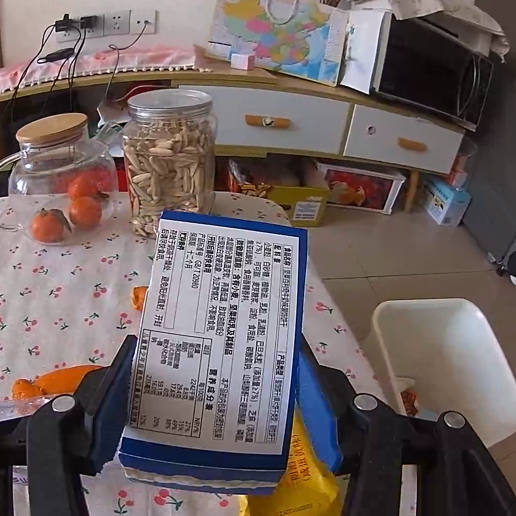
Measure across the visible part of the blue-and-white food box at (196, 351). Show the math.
Real size: about 5.4 cm
Endpoints: (136, 343), (297, 365)
Size in the image = sqrt((297 - 136)^2 + (365 - 343)^2) = 162 px
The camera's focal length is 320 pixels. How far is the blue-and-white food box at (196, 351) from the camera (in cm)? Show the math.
Distance from the camera = focal length * real size / size in the image = 320 * 5.4 / 162 = 10.7 cm
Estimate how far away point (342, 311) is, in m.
0.70
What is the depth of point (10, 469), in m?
0.06
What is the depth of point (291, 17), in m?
0.74
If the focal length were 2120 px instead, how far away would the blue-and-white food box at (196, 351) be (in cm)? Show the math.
Distance from the camera = focal length * real size / size in the image = 2120 * 5.4 / 162 = 70.7 cm
